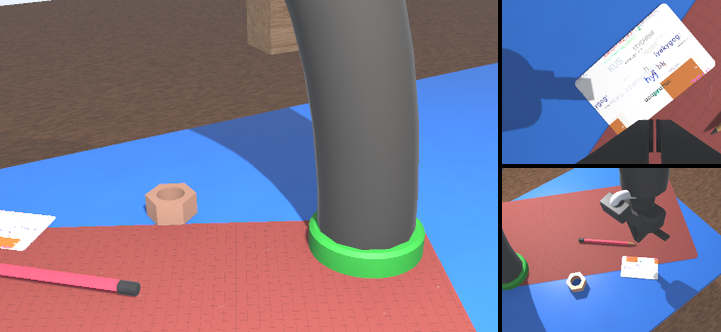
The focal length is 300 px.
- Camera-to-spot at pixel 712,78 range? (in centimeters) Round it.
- ~19 centimetres
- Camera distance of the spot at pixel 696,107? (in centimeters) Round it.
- ~20 centimetres
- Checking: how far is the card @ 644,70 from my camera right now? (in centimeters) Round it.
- ~21 centimetres
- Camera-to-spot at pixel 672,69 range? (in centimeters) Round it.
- ~20 centimetres
